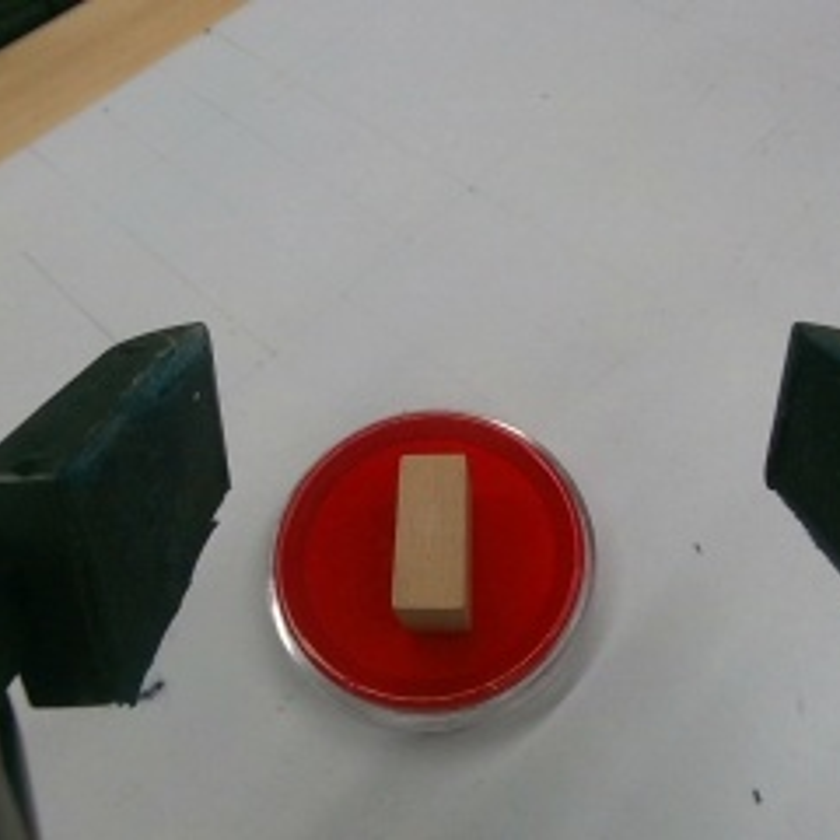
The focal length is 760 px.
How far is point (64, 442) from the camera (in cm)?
7.4
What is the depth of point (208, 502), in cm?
10.4
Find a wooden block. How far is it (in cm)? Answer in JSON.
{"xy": [428, 568], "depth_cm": 16.0}
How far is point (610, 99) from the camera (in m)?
0.279
